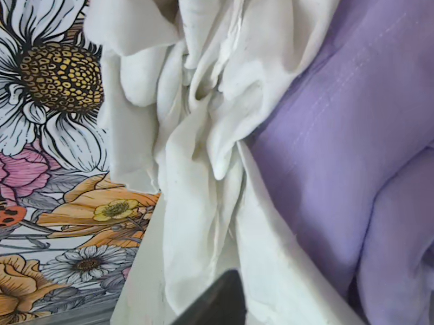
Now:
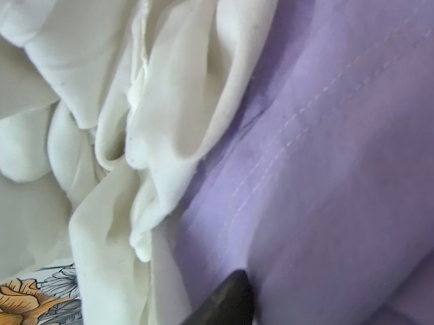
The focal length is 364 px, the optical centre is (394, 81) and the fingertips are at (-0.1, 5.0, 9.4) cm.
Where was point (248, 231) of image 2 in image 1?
[328, 124]
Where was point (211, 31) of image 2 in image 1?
out of view
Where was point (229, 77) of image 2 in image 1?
[317, 24]
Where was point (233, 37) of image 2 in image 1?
out of view
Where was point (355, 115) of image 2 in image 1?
[409, 43]
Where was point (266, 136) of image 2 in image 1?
[341, 65]
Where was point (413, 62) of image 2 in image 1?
out of view
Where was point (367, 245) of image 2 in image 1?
[418, 113]
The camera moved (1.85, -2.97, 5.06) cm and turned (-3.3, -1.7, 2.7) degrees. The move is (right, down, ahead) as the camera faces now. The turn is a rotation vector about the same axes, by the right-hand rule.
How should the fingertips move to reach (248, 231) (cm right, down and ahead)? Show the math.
Match in image 1: (328, 124)
Lens distortion: small
With the camera's turn undone = (328, 124) rotated by (3.3, 1.7, -2.7) degrees = (341, 105)
Shift in y = 105 - 231 = -126 px
Pixels from centre = 105 - 81 = 24 px
Depth = (focal length × move down - pixels from centre × move ahead) / shift = (364 × (-2.97) - 24 × 5.06) / (-126) = (-1081.08 - 121.44) / (-126) = -1202.52 / (-126) = 9.5 cm
Right of the camera ≈ -3.8 cm
Down from the camera ≈ 3.6 cm
Offset = (right, down, depth) - fingertips = (-3.8, 3.6, 9.5) - (-0.1, 5.0, 9.4) = (-3.7, -1.4, 0.1) cm
Would the fingertips close on that exact spot? maybe
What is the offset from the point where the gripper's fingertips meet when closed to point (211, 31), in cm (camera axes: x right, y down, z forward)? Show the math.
Match in image 1: out of view, so can't triangulate
Depth ≈ 12.3 cm
Right of the camera = (x - centre x) × depth / focal length = (211 - 394) × 12.3 / 364 = -6.2 cm
Down from the camera = (y - centre y) × depth / focal length = (31 - 81) × 12.3 / 364 = -1.7 cm
Offset = (right, down, depth) - fingertips = (-6.2, -1.7, 12.3) - (-0.1, 5.0, 9.4) = (-6.1, -6.7, 2.9) cm
Would the fingertips close on that exact spot? no
